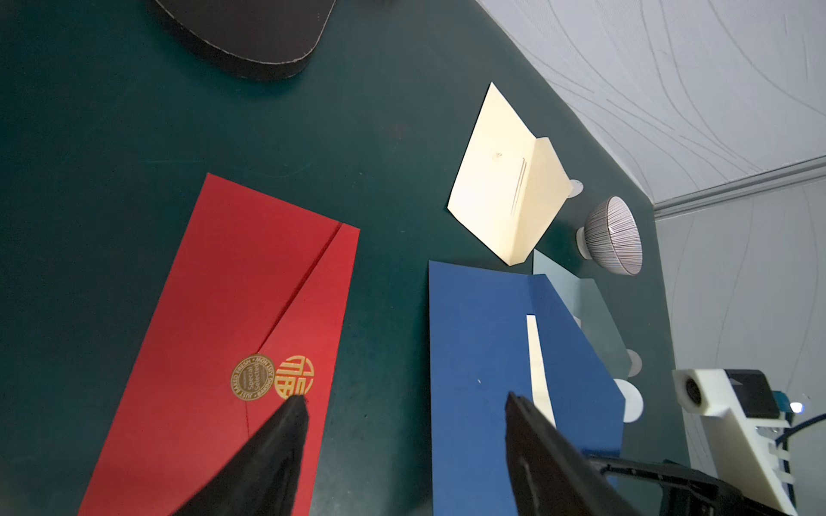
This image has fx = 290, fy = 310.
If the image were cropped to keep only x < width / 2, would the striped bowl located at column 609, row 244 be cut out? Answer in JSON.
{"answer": "yes"}
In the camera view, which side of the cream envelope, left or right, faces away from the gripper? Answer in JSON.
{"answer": "right"}
